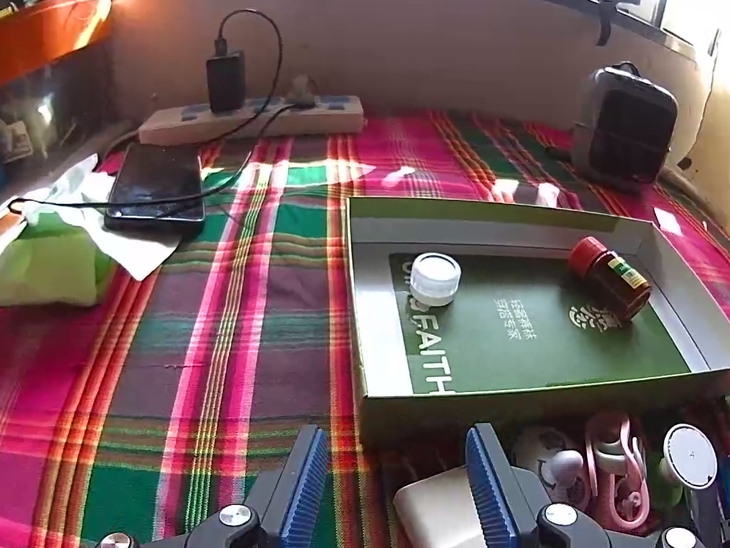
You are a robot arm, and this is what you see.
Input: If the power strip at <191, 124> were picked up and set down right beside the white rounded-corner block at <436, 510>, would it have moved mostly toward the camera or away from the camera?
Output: toward the camera
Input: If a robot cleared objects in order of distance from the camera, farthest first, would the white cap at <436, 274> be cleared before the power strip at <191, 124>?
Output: no
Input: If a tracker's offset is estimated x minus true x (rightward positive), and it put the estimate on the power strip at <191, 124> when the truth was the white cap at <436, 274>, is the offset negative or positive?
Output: negative
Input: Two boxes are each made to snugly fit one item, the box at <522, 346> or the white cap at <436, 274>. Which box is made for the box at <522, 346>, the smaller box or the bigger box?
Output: the bigger box
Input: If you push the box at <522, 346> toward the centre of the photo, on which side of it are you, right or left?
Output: right
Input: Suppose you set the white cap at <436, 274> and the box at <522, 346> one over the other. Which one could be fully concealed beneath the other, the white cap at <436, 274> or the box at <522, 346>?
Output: the white cap
